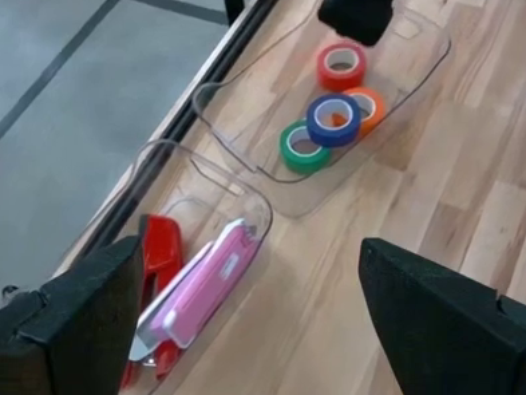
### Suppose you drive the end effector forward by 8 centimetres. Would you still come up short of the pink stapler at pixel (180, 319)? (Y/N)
Y

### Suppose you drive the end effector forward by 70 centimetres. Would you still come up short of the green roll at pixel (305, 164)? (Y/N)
N

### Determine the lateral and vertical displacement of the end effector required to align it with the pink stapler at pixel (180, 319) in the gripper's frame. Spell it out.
left by four centimetres and down by seventeen centimetres

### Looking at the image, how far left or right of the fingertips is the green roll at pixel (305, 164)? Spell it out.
right by ten centimetres

